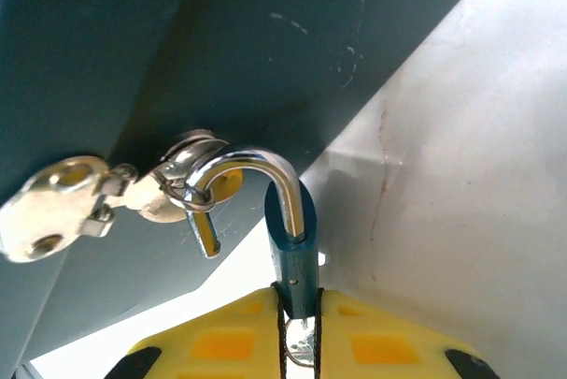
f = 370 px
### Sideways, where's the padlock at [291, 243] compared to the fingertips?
0.2 cm left

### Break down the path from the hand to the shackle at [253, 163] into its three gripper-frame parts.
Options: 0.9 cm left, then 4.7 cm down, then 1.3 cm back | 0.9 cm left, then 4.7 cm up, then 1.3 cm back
0.9 cm left, then 4.7 cm up, then 1.3 cm back

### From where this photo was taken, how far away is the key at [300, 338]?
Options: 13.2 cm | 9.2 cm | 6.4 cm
9.2 cm

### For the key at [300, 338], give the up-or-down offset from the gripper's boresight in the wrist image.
0.6 cm down

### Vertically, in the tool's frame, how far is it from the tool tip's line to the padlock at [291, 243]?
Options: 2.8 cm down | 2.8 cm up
2.8 cm up

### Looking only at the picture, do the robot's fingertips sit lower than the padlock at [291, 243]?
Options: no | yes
yes

